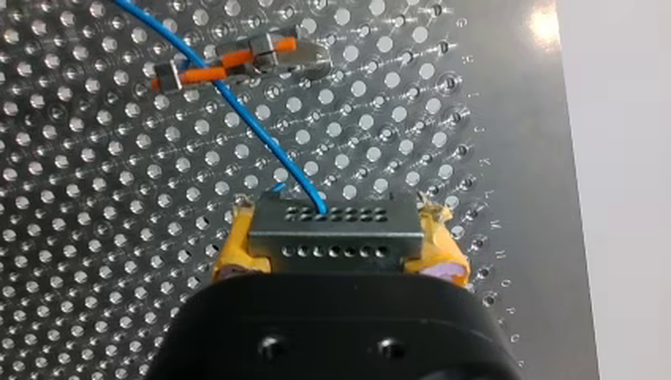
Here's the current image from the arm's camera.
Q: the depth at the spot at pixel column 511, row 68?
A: 10.6 inches
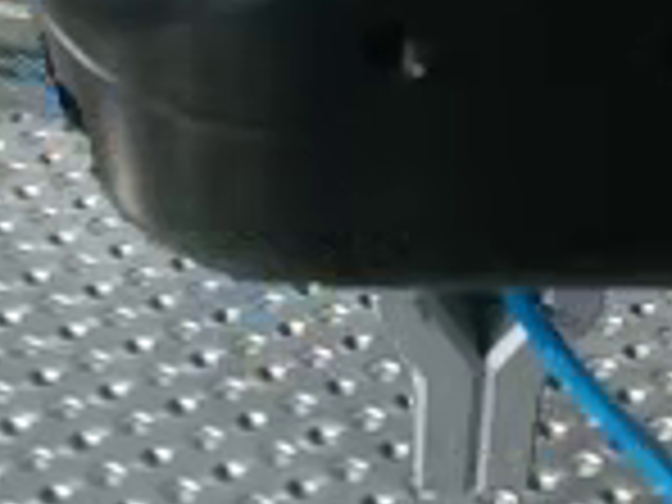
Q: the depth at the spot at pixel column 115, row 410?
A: 14.9 inches
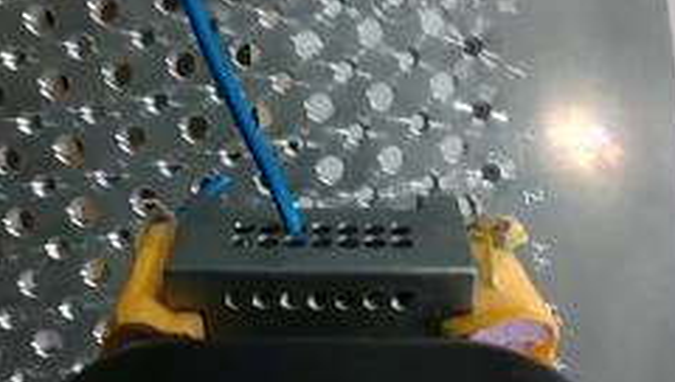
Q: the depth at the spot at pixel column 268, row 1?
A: 10.3 inches
